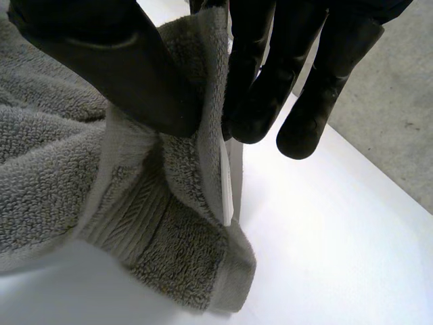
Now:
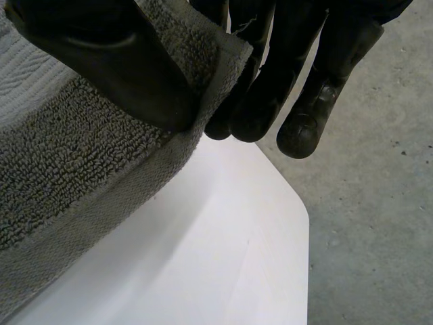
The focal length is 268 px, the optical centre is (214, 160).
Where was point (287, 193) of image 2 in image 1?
[432, 221]
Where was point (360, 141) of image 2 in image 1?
out of view
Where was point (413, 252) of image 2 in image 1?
out of view
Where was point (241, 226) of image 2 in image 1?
[410, 249]
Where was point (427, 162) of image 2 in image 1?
out of view
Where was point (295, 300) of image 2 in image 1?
out of view
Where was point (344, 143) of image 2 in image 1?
out of view
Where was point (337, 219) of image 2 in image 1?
out of view
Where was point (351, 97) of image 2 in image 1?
out of view
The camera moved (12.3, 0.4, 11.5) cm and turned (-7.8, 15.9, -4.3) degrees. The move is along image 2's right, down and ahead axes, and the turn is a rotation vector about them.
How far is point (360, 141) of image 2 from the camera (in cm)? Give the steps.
In image 1: out of view, so can't triangulate
Estimated depth ≈ 50.3 cm
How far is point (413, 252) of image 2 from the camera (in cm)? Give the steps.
In image 1: out of view, so can't triangulate
Estimated depth ≈ 54.9 cm
